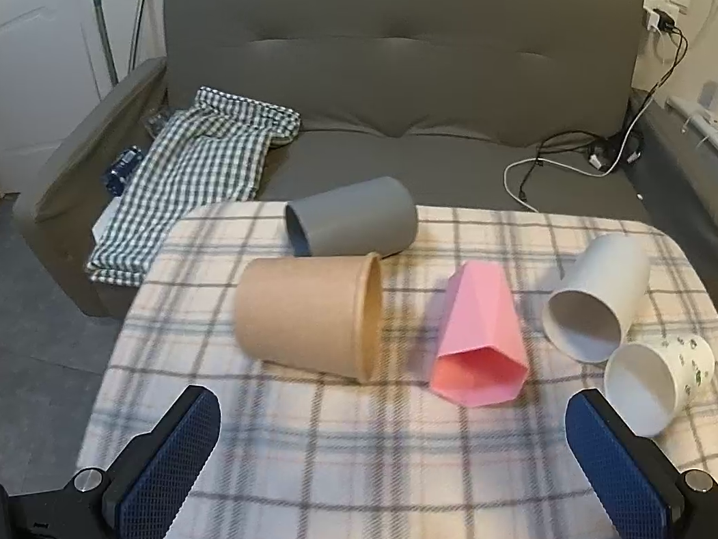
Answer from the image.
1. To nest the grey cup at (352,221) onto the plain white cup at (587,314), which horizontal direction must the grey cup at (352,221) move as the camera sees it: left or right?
right
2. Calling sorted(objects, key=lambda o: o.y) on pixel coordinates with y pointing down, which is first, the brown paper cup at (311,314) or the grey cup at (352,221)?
the grey cup
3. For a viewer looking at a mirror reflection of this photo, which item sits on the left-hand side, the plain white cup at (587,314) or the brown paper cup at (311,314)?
the plain white cup
